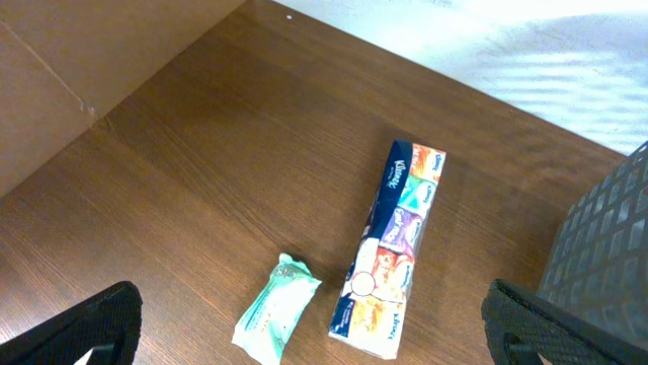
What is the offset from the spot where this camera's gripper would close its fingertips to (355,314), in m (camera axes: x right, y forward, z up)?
(0.034, 0.257, -0.107)

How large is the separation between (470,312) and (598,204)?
0.186 metres

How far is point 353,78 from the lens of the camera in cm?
59.0

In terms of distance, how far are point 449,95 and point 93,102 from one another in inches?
23.52

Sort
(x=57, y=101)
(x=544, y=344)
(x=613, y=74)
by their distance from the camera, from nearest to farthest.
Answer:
(x=544, y=344) → (x=613, y=74) → (x=57, y=101)

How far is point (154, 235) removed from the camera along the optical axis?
1.505 feet

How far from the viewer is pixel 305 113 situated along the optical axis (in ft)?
1.820

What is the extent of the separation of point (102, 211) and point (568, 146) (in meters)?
0.719

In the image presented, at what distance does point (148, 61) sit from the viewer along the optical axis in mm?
585

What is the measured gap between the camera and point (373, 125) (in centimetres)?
54.1

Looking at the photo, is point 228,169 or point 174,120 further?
point 174,120

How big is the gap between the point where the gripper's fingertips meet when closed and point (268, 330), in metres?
0.311

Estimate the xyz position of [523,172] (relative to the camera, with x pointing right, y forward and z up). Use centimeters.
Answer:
(30.1, 49.5, 1.6)

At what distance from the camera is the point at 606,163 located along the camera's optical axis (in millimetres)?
500

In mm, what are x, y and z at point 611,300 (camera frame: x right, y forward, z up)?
(215, 244, -88)

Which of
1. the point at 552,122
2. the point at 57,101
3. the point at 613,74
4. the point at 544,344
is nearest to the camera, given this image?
the point at 544,344

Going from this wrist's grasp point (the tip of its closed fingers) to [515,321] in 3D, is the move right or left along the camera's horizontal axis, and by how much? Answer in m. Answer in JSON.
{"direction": "right", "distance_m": 0.049}

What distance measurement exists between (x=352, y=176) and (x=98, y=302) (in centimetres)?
43.4

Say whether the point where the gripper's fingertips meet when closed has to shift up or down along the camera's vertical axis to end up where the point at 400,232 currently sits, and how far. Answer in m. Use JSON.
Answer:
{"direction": "down", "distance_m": 0.024}

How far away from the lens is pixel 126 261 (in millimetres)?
443

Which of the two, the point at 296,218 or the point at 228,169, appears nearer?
the point at 296,218

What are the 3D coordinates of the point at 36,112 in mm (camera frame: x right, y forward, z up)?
(-420, 475, 104)

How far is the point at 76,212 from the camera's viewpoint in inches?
18.83

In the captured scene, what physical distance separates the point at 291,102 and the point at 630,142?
528 mm

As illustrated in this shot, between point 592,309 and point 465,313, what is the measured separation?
15.9 cm

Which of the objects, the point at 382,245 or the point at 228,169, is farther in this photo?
the point at 228,169

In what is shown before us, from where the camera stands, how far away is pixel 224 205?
47.8 cm
